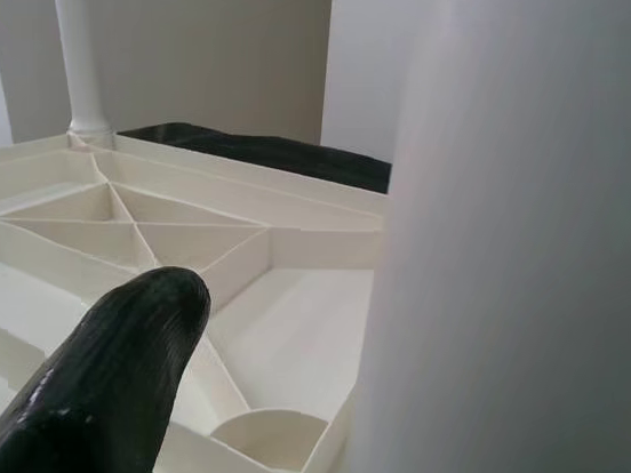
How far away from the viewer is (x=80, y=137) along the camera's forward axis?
0.451 meters

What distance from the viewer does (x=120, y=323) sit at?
0.070 m

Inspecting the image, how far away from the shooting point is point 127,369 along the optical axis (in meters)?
0.065

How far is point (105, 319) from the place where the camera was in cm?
7.0

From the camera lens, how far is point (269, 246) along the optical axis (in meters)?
0.305

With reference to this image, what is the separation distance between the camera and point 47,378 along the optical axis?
0.061 meters

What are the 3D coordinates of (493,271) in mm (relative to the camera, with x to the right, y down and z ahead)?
(27, 5, 71)

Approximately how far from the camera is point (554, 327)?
0.067m

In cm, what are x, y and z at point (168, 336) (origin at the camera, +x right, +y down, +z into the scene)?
(-2.5, 1.7, 7.7)

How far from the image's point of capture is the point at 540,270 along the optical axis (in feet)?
0.216

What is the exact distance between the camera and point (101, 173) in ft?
1.431
